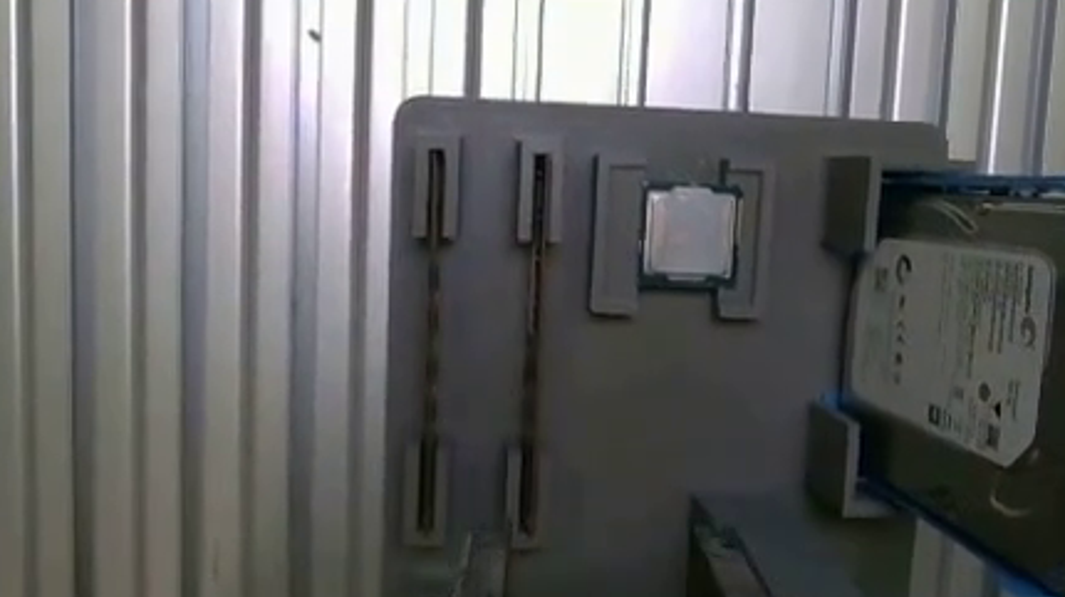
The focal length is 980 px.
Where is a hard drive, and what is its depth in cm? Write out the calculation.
Location: (1019, 397)
Endpoints: (985, 554), (1059, 185)
Size in pixels = √((1059 − 985)² + (554 − 185)²) = 376 px
Physical size ≈ 10.4 cm
Distance = focal length × physical size / size in pixels = 980 × 10.4 / 376 = 27.1 cm
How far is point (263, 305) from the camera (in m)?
0.361
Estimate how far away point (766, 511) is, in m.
0.376
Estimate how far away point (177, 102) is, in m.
0.351
